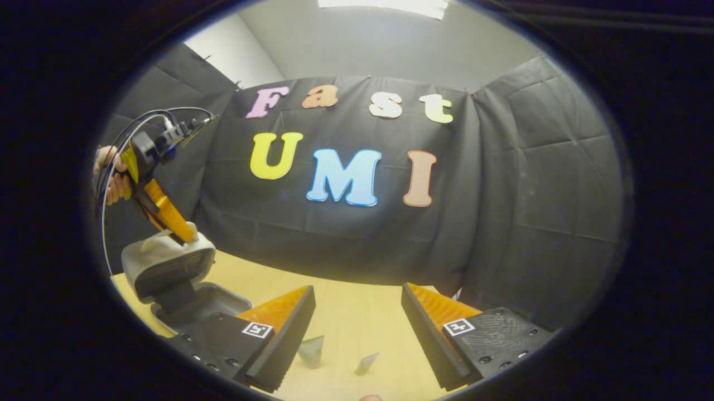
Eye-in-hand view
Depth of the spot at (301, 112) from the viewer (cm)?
Approximately 87.4cm
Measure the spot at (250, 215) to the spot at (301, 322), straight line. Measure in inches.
Approximately 36.6in
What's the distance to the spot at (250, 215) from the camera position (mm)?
Approximately 846mm
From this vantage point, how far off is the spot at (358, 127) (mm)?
Approximately 851mm
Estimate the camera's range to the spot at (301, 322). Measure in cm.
Approximately 9.8cm
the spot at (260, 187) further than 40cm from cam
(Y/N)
Y
